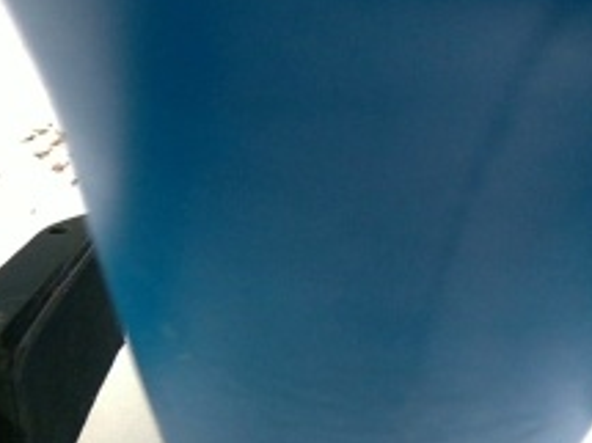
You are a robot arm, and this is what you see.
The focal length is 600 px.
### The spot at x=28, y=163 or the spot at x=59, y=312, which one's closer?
the spot at x=59, y=312

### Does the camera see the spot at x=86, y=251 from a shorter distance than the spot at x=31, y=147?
yes

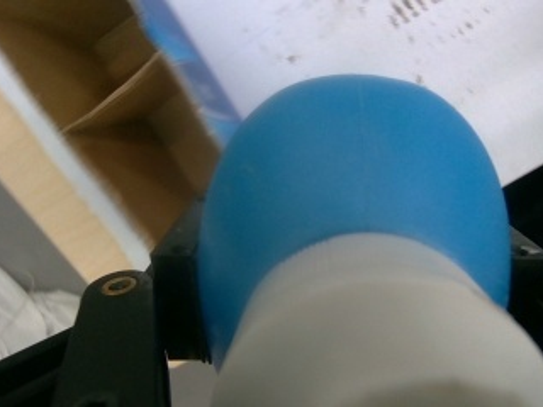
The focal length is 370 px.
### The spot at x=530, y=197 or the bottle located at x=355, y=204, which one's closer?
the bottle located at x=355, y=204

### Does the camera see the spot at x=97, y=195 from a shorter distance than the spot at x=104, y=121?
no

